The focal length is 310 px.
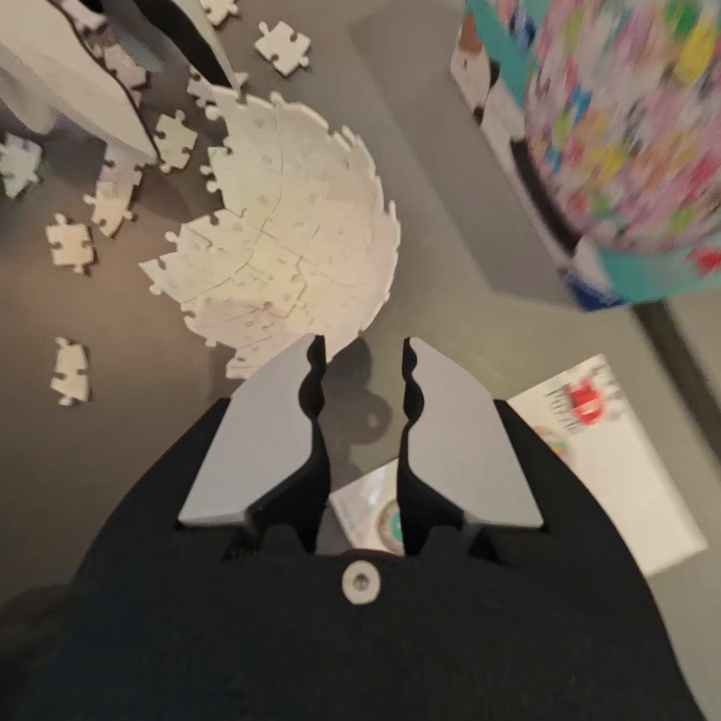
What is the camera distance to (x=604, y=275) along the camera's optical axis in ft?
0.591

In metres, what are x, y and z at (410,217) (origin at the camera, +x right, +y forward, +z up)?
(0.035, 0.217, 0.099)

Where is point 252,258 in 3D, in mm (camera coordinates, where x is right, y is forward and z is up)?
(-68, 201, 65)

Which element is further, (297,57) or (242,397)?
(297,57)

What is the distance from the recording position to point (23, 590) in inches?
9.08

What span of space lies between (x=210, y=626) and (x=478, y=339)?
20.7 centimetres

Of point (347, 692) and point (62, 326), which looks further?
point (62, 326)

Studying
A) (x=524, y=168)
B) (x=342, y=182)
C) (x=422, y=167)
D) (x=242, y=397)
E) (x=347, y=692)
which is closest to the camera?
(x=347, y=692)

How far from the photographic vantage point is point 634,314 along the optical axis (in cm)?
21.1

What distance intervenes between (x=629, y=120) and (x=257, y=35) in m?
0.237

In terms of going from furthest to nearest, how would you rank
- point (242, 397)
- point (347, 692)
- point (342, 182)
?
1. point (342, 182)
2. point (242, 397)
3. point (347, 692)

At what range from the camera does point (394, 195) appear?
0.218m

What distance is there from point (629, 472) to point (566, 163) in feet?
0.657

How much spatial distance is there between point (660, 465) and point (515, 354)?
0.407 feet

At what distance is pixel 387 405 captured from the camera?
0.717ft

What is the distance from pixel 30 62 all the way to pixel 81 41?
0.019 metres

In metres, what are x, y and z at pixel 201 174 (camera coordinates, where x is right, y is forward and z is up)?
(-0.110, 0.222, 0.129)

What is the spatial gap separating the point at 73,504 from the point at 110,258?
0.585 ft

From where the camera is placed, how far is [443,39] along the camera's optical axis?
215mm

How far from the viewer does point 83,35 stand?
222 mm

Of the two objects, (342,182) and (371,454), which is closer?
(342,182)

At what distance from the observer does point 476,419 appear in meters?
0.085

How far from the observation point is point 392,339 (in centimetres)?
21.8
